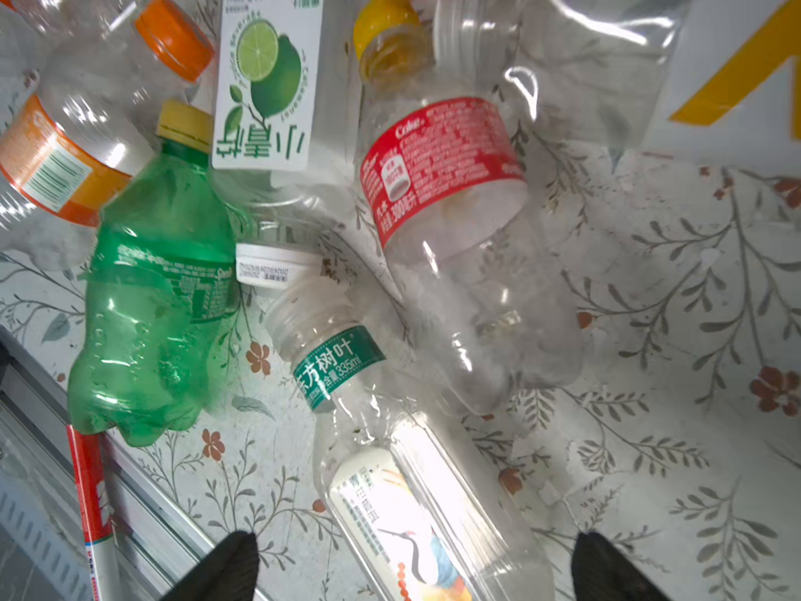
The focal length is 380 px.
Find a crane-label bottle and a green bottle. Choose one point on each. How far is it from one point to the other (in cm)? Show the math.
Crane-label bottle: pixel (423, 535), depth ~ 14.0 cm
Green bottle: pixel (149, 321), depth ~ 18.1 cm
Gap across the image ~ 14.8 cm
Depth gap = 18.1 - 14.0 = 4.1 cm
Straight-line distance = sqrt(gap across the image**2 + depth gap**2) = sqrt(14.8**2 + 4.1**2) = 15.4 cm
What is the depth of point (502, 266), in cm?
13.0
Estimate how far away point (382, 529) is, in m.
0.144
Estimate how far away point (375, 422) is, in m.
0.154
